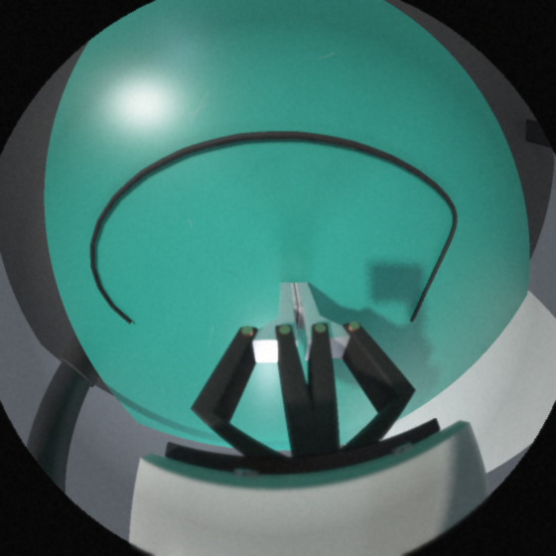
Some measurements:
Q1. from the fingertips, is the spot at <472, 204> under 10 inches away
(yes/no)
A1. Yes

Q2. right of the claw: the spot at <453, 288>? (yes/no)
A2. Yes

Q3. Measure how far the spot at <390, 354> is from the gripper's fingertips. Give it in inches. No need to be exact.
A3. 6

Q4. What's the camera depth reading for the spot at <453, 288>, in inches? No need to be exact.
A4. 5

